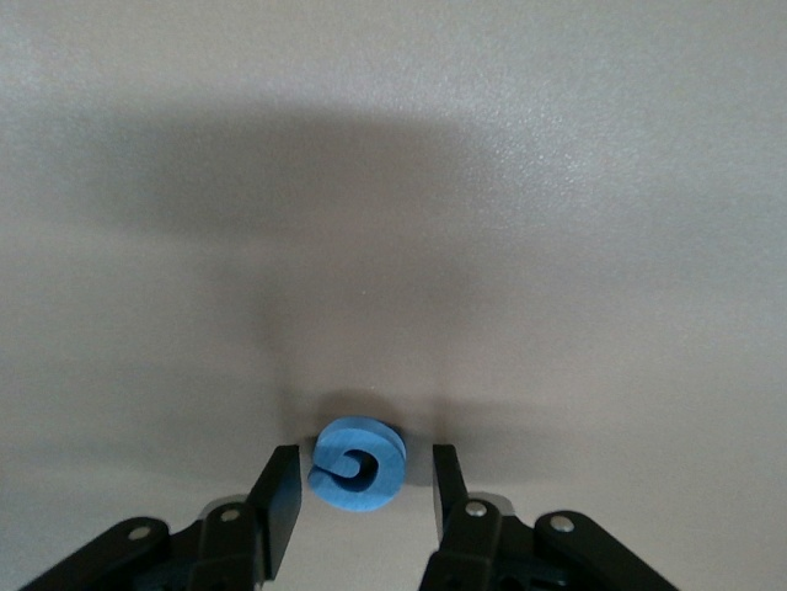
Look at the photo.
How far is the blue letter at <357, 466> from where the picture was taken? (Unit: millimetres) 153 millimetres
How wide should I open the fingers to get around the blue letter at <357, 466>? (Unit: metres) 0.030 metres
